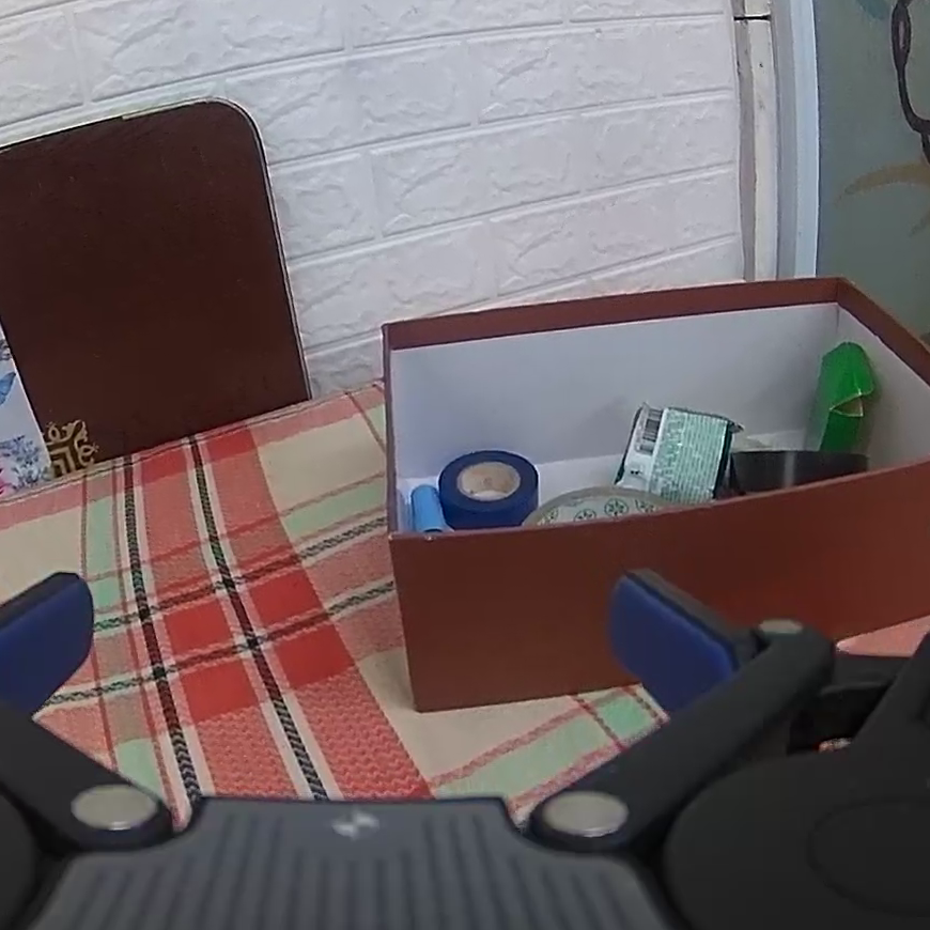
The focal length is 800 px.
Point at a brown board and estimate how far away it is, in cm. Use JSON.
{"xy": [129, 243], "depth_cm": 53.5}
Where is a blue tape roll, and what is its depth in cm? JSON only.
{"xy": [485, 490], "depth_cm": 46.1}
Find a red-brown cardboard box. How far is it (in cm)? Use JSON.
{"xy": [504, 615], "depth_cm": 29.7}
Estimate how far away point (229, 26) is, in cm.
52.3
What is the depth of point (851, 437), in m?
0.375
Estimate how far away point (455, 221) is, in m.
0.637
